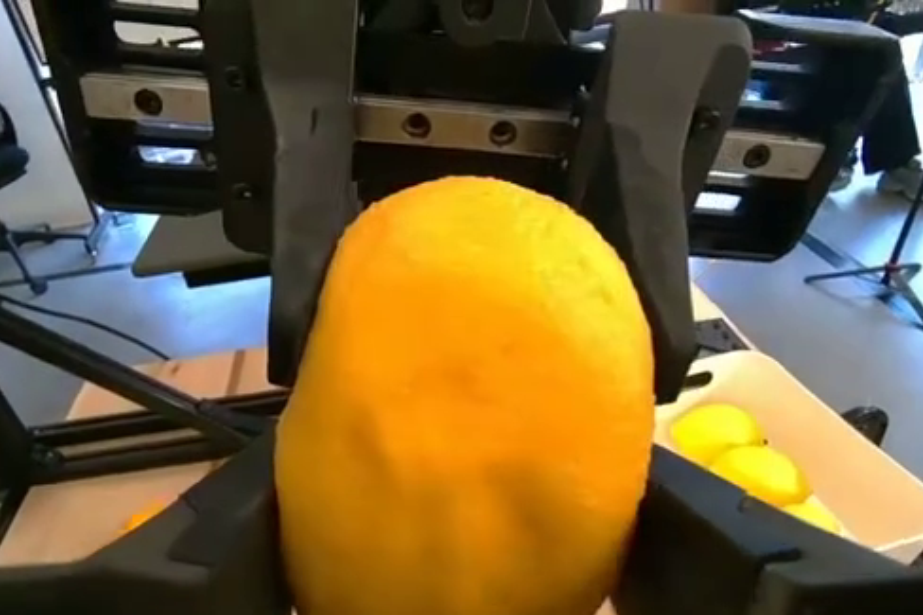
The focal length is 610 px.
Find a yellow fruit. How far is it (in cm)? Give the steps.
Pixel: (462, 434)
Opposite edges: (278, 429), (651, 429)
Size in the image = 651 - 278 = 373 px
Real size ≈ 4.6 cm
Depth = focal length * real size / size in the image = 610 * 4.6 / 373 = 7.5 cm
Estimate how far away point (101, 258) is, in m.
2.955
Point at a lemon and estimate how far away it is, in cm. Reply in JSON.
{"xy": [753, 466], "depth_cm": 46.6}
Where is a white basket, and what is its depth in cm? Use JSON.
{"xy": [888, 508], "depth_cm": 41.5}
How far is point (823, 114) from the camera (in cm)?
13.8
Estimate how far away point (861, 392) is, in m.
1.741
